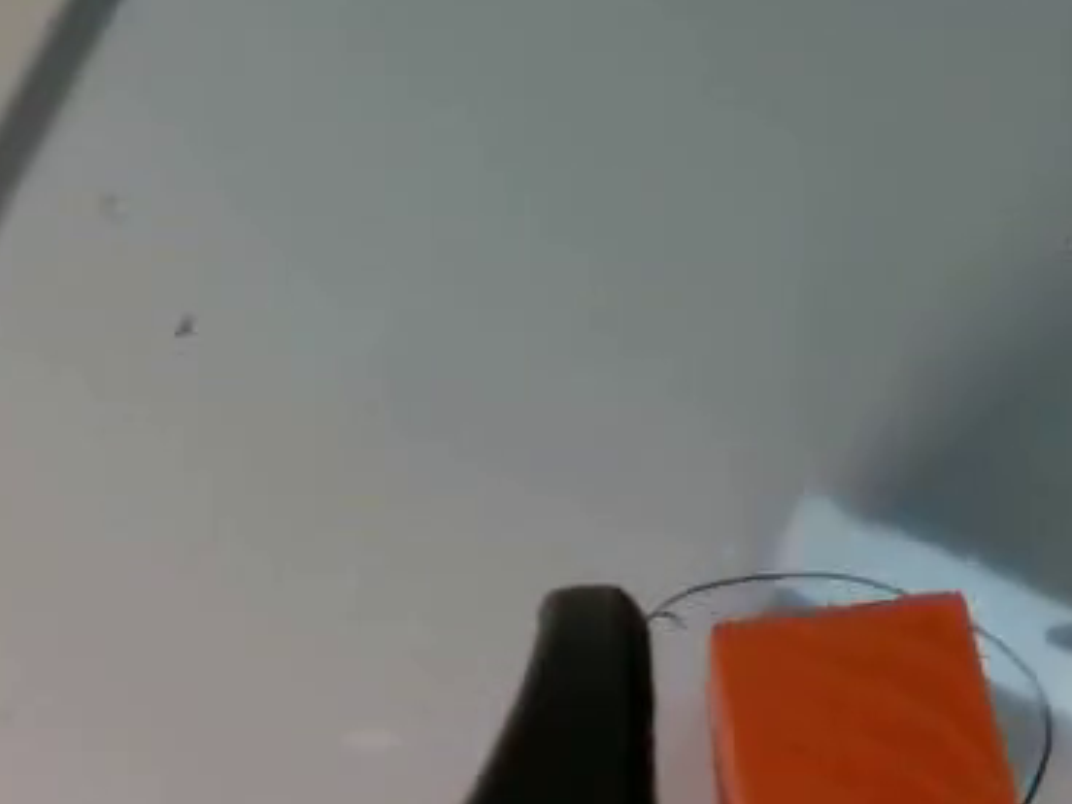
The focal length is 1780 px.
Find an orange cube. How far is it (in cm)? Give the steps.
Location: (857, 750)
Opposite edges: (715, 754), (996, 724)
Span in the image = √((996 − 715)² + (754 − 724)²) = 283 px
Real span ≈ 5.4 cm
Depth = focal length × real span ÷ span in the image = 1780 × 5.4 ÷ 283 = 34.0 cm
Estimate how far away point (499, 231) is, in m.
0.494
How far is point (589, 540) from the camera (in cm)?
45.9
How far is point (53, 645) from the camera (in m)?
0.467
